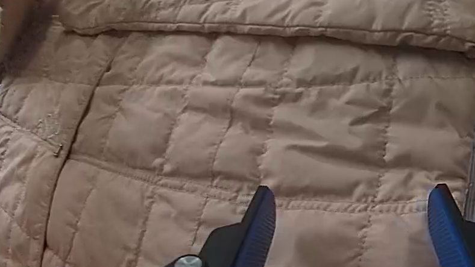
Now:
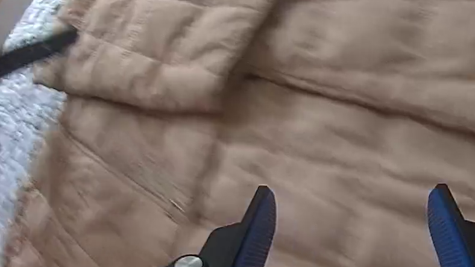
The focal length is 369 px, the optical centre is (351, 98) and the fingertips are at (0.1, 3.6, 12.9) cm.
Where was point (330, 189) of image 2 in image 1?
[165, 107]
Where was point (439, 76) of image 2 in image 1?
out of view
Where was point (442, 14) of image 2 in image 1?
out of view
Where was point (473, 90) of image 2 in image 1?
[275, 0]
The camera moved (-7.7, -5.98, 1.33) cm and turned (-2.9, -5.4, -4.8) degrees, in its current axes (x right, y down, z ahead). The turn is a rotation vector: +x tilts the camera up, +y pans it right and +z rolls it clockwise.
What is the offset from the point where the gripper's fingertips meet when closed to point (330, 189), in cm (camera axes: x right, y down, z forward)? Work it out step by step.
In image 1: (165, 107)
Lens distortion: too large to triangulate
Depth ~ 18.3 cm
Right of the camera = (x - centre x) * depth / focal length = (330 - 351) * 18.3 / 369 = -1.0 cm
Down from the camera = (y - centre y) * depth / focal length = (189 - 98) * 18.3 / 369 = 4.5 cm
From the fingertips = (right, down, depth) - fingertips = (-1.0, 4.5, 18.3) - (0.1, 3.6, 12.9) = (-1.1, 0.9, 5.4) cm
Is that point where the fingertips would close? no
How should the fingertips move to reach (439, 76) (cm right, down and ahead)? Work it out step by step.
In image 1: out of view, so can't triangulate
Depth ~ 18.2 cm
Right of the camera = (x - centre x) * depth / focal length = (439 - 351) * 18.2 / 369 = 4.3 cm
Down from the camera = (y - centre y) * depth / focal length = (76 - 98) * 18.2 / 369 = -1.1 cm
From the fingertips = (right, down, depth) - fingertips = (4.3, -1.1, 18.2) - (0.1, 3.6, 12.9) = (4.2, -4.7, 5.3) cm
Is that point where the fingertips would close? no
